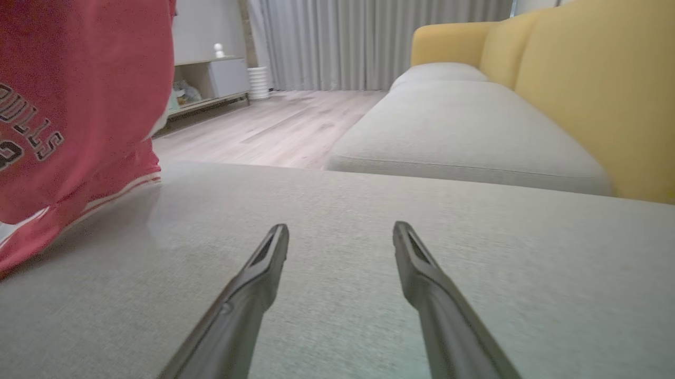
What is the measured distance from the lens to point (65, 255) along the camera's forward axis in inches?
9.83

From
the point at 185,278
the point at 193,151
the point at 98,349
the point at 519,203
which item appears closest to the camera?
the point at 98,349

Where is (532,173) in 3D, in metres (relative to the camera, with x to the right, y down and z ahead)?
(0.350, -0.067, 0.462)

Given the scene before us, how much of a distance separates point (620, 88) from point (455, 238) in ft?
1.944

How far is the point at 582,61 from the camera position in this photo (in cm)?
64.4

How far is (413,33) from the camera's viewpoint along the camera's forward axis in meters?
2.917

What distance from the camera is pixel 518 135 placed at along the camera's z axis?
55.2 centimetres

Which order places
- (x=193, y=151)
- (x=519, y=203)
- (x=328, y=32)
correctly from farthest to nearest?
(x=328, y=32), (x=193, y=151), (x=519, y=203)

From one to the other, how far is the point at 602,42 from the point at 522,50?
2.496ft

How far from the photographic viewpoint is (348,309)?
0.581 ft

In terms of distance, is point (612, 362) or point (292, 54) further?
point (292, 54)

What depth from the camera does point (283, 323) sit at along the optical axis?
0.563ft

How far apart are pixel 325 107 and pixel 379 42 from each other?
1.268 metres

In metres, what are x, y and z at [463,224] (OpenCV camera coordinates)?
(0.121, 0.013, 0.252)

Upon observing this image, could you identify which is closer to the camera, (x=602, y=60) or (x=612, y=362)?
(x=612, y=362)

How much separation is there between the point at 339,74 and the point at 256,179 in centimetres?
347.6

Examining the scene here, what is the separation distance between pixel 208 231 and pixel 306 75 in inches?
148.28

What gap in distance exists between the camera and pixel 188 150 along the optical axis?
171.1 cm

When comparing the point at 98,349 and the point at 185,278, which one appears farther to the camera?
the point at 185,278

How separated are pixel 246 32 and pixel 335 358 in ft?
11.590

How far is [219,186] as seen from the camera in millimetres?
359

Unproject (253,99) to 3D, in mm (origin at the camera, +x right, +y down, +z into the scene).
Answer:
(-1019, -1353, 3129)

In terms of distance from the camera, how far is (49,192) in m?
0.222
